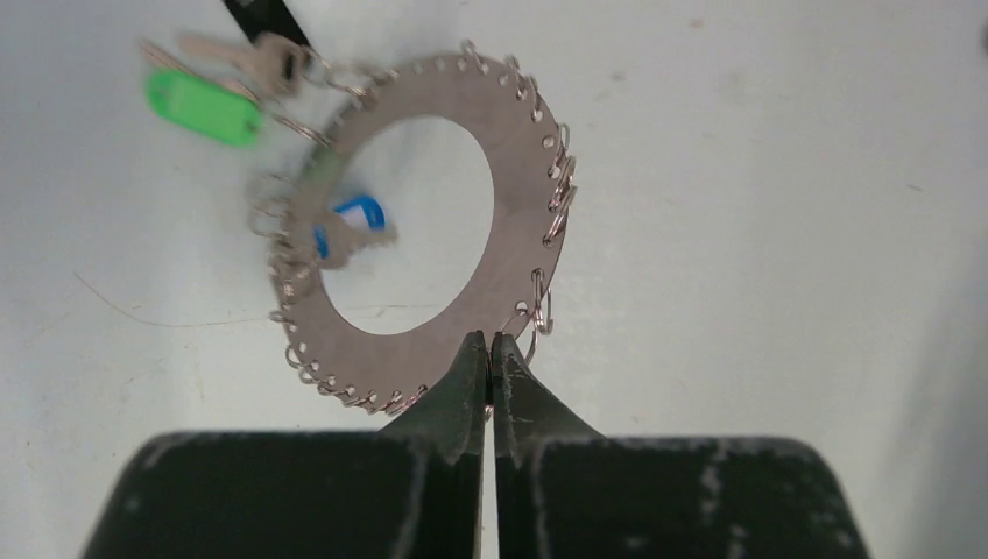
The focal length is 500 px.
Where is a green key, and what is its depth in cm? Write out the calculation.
Pixel: (204, 107)
Opposite edges: (194, 129), (212, 83)
Apparent span = sqrt((212 - 194)^2 + (129 - 83)^2) = 49 px
Actual span ≈ 2.2 cm
Depth = focal length * actual span / apparent span = 500 * 2.2 / 49 = 22.4 cm
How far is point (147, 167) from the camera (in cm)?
22.7
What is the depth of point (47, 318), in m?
0.237
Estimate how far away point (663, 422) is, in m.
0.309
